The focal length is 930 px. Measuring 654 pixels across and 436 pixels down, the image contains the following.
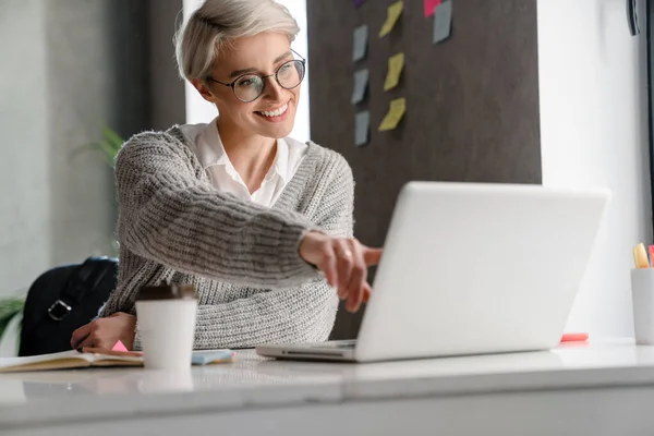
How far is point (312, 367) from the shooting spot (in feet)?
3.15

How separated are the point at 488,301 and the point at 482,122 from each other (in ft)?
4.79

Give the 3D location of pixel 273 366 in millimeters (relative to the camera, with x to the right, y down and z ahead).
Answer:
(-58, 160, 1000)

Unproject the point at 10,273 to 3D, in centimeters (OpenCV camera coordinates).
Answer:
(-131, 23, 383)

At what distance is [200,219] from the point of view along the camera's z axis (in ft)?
4.00

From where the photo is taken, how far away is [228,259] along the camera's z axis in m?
1.16

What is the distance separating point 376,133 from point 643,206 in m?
0.96

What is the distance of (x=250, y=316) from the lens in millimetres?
1559

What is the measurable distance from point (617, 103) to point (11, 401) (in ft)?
6.12

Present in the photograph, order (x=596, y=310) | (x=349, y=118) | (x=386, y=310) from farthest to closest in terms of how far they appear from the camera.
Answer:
(x=349, y=118), (x=596, y=310), (x=386, y=310)

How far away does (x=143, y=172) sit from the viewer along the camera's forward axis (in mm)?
1486

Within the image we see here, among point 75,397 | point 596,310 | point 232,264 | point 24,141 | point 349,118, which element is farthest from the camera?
point 24,141

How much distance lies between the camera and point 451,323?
1.03 metres

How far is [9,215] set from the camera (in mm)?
3846

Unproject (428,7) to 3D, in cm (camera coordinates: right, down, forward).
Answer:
(29, -60, 265)

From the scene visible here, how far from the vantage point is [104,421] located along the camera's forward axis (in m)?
0.65

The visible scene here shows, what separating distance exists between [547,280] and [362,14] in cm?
208

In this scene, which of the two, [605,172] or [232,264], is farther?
[605,172]

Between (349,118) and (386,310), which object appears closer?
(386,310)

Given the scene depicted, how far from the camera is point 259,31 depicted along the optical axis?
166 cm

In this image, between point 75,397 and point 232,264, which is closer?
point 75,397

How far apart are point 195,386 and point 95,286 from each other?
1448 millimetres

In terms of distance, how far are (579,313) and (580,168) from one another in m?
0.34
